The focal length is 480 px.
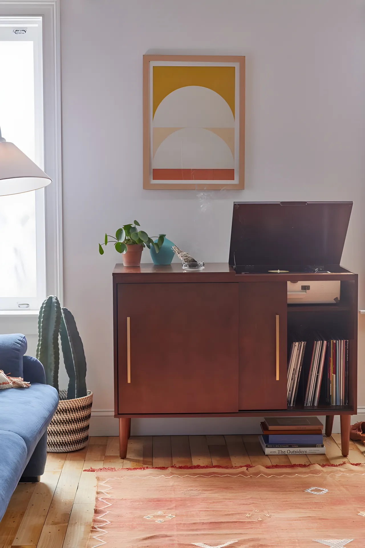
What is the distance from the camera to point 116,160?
2.68m

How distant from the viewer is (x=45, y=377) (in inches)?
89.7

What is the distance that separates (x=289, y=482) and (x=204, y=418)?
715 mm

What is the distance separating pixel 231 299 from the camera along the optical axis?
2.33 meters

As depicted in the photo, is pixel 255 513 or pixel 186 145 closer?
pixel 255 513

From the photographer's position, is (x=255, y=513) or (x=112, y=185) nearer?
(x=255, y=513)

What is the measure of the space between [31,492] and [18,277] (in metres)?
1.21

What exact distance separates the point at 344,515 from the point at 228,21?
8.14ft

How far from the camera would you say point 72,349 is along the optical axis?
2.57 m

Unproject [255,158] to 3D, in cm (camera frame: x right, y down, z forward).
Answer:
(41, -65, 271)

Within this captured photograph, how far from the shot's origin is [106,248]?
2.72 metres

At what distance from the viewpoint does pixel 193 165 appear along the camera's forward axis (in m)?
2.68

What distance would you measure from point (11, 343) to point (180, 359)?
2.57ft

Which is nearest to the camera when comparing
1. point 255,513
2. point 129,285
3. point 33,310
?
point 255,513

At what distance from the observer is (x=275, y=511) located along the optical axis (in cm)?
196

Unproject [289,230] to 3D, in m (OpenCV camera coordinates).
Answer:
(0.55, -0.23, 2.50)

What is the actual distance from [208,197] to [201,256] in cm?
33

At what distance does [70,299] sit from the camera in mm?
2734

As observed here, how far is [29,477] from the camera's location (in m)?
2.20

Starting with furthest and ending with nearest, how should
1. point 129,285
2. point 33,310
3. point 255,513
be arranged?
point 33,310 → point 129,285 → point 255,513

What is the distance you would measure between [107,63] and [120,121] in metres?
0.31

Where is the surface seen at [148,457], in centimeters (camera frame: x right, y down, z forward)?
(-18, 95, 249)
